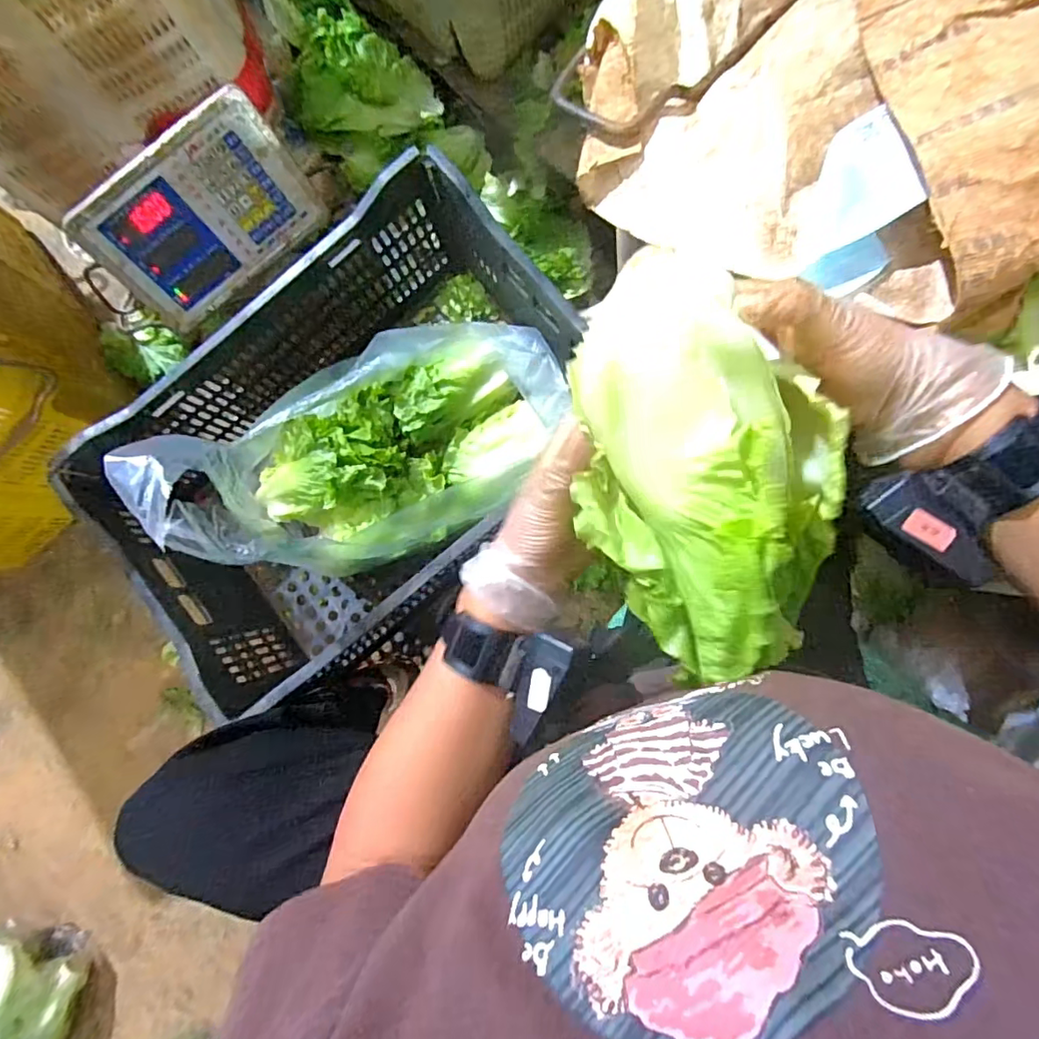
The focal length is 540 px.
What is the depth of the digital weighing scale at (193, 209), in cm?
63.2
